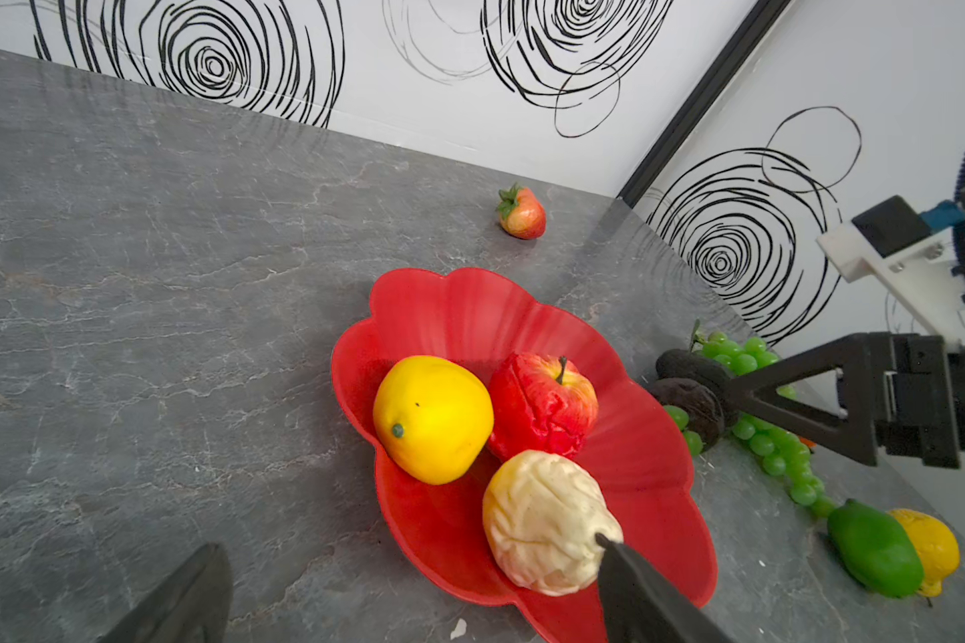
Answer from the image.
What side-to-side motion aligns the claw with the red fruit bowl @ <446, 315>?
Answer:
Right: 27 millimeters
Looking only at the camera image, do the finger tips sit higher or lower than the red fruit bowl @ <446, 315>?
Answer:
Lower
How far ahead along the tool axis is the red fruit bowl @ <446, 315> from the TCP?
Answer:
253 millimeters
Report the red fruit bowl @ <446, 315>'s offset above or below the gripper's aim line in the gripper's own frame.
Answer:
Down: 77 millimeters
